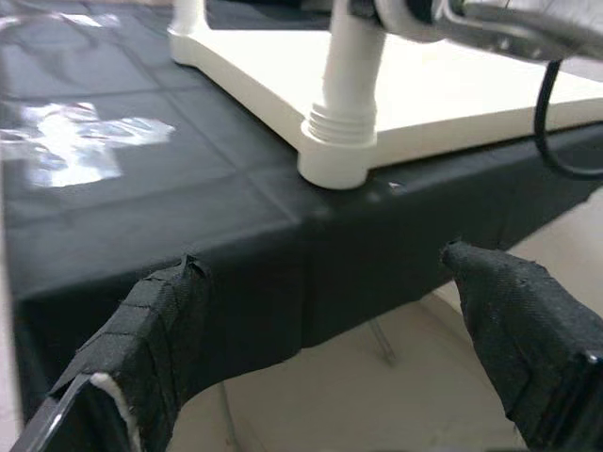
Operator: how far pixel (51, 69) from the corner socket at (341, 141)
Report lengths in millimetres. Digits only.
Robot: 395
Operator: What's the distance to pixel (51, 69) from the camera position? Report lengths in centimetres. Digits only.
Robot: 45.1
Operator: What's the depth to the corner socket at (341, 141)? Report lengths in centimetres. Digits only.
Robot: 27.2
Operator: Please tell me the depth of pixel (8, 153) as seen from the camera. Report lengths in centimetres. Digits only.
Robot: 27.7
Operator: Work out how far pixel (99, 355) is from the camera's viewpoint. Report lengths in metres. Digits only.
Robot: 0.063
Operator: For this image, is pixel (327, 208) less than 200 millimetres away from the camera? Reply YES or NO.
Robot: NO
